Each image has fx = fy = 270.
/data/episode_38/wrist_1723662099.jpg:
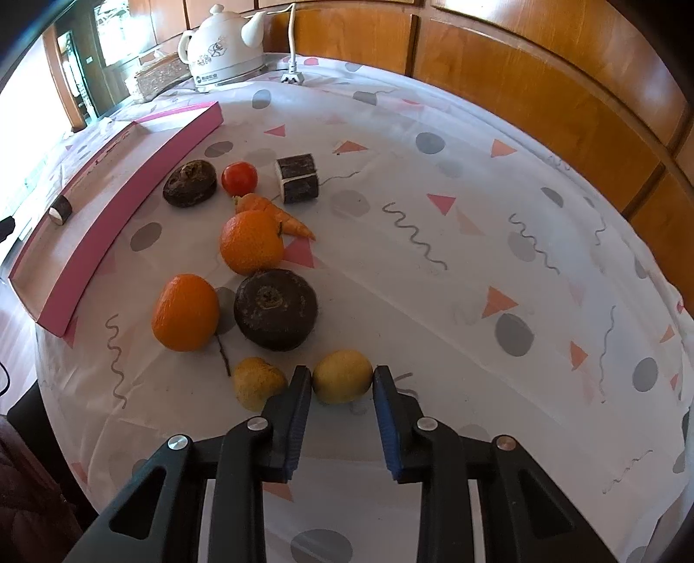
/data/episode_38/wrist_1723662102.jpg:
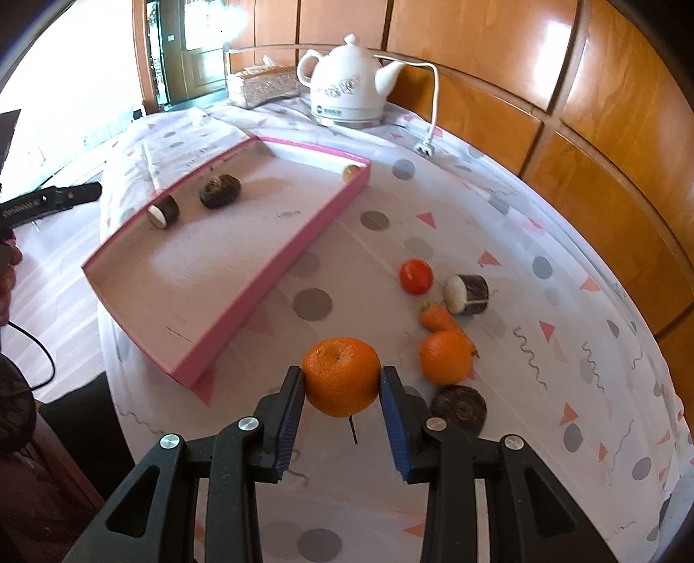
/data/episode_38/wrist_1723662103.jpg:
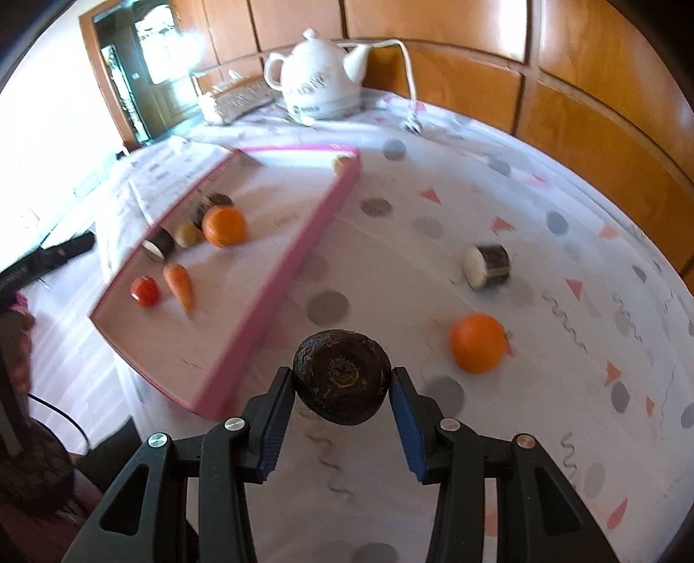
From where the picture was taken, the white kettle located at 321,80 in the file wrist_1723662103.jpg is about 33.4 cm away.
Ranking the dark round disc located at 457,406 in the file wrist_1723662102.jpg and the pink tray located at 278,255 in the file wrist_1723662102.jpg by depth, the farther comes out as the pink tray.
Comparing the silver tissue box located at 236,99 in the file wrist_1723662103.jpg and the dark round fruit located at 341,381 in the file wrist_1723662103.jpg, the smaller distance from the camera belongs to the dark round fruit.
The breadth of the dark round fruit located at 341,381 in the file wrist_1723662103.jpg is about 4.2 cm.
